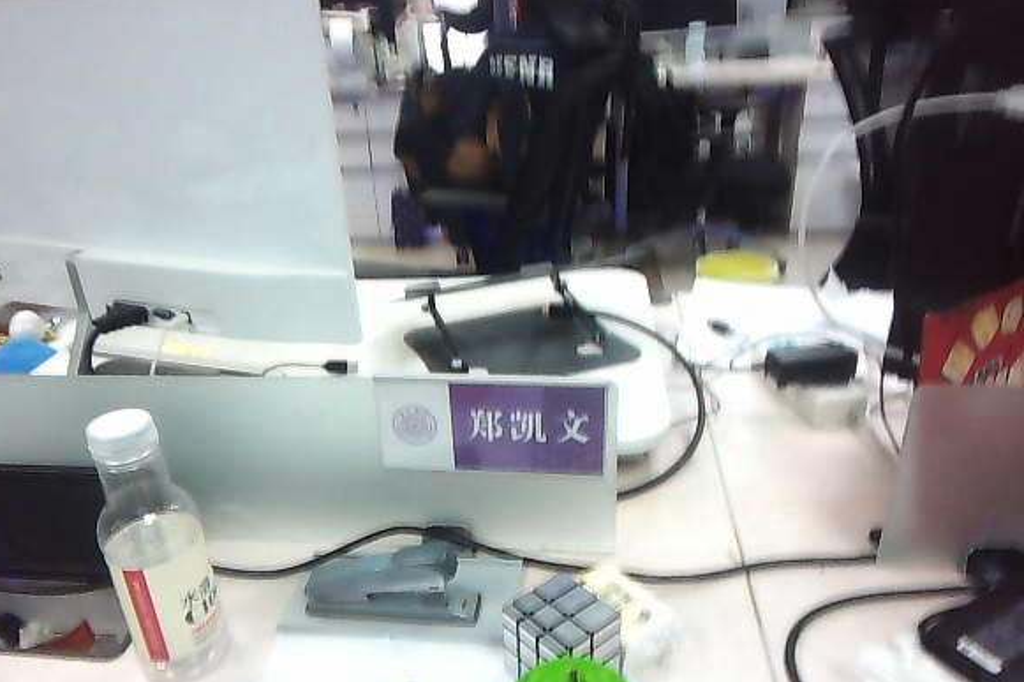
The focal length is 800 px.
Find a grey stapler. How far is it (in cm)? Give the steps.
Pixel: (395, 585)
Endpoints: (391, 619), (395, 552)
Apparent span = √((395 - 391)² + (619 - 552)²) = 67 px
Physical span ≈ 5.3 cm
Depth = focal length · physical span / apparent span = 800 · 5.3 / 67 = 63.3 cm
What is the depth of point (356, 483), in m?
0.674
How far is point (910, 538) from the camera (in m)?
0.630
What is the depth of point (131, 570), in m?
0.527
